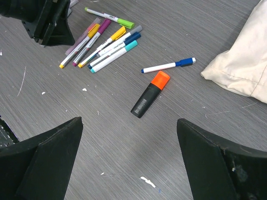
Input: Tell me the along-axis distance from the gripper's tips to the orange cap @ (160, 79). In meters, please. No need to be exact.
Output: 0.17 m
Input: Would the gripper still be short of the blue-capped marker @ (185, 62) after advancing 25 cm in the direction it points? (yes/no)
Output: No
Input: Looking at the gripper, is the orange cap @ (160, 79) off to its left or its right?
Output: Right
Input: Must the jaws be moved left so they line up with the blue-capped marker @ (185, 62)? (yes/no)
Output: No
